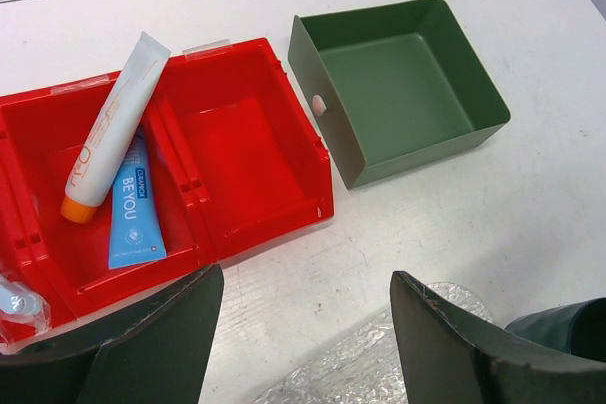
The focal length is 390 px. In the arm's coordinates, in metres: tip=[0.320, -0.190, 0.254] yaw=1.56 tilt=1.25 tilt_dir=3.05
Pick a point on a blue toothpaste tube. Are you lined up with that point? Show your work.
Blue toothpaste tube: pixel (136, 237)
Spot straight below the gripper: (259, 335)
Offset right in the picture ≈ -0.111 m
Offset up in the picture ≈ 0.072 m
Picture right, in the arm's axes = (cos(yaw), sin(yaw)) = (cos(1.56), sin(1.56)) = (0.011, 1.000)
Picture up, in the arm's axes = (-sin(yaw), cos(yaw)) = (-1.000, 0.011)
Move = offset right * picture right + offset up * picture up = -0.111 * (0.011, 1.000) + 0.072 * (-1.000, 0.011) = (-0.073, -0.110) m
Goal = tip + move = (0.320, -0.190) + (-0.073, -0.110) = (0.247, -0.300) m
Length of the move = sqrt((-0.073)^2 + (-0.110)^2) = 0.132 m
Lined up (within 0.02 m)? 0.132 >= 0.02, so no
